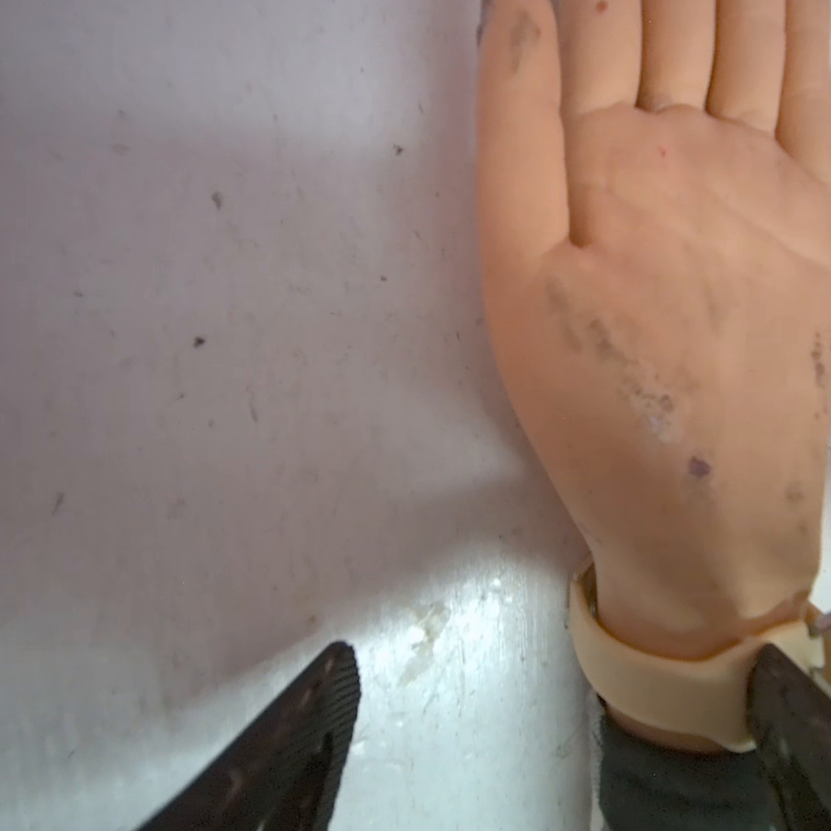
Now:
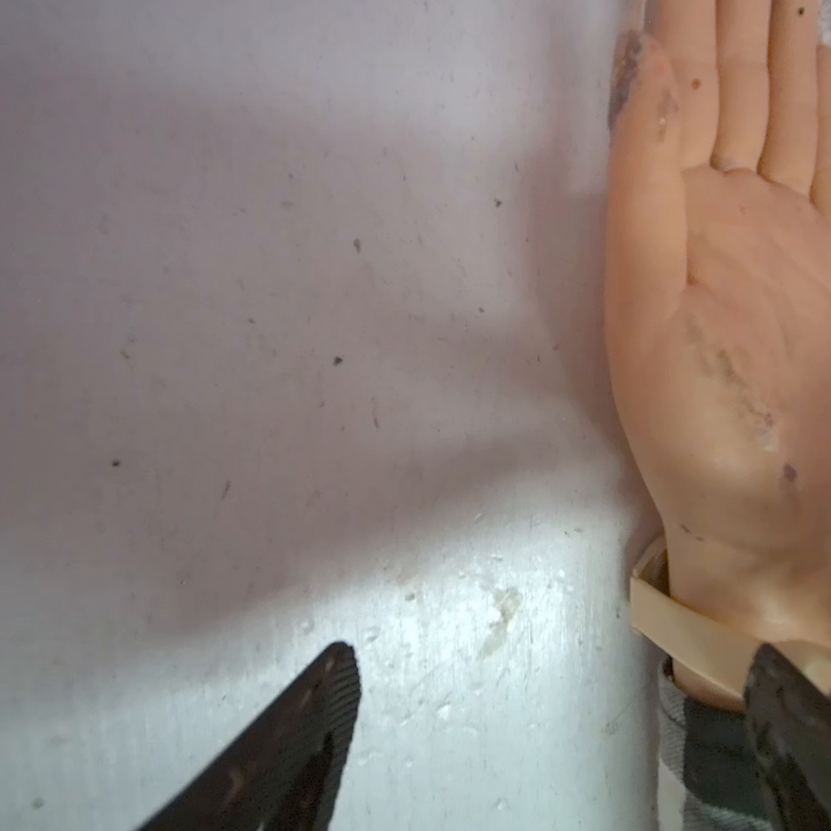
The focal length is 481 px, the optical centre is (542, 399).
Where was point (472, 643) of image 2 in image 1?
[390, 668]
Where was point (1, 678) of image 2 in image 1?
out of view
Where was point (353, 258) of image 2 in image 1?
[213, 216]
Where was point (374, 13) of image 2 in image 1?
out of view
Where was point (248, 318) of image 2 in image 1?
[74, 290]
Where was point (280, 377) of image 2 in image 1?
[123, 363]
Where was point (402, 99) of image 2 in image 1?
[267, 19]
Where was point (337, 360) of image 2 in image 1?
[198, 341]
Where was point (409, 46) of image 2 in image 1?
out of view
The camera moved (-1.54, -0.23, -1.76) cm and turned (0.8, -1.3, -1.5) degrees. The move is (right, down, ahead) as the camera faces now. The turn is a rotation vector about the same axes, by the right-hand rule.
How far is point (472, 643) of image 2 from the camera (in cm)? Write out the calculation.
Match in image 1: (390, 668)
Lens distortion: small, but non-square pixels can throw off triangulation
Depth by eye: about 13.0 cm
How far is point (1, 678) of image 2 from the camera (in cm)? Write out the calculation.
Match in image 1: out of view, so can't triangulate
Depth by eye: about 9.3 cm
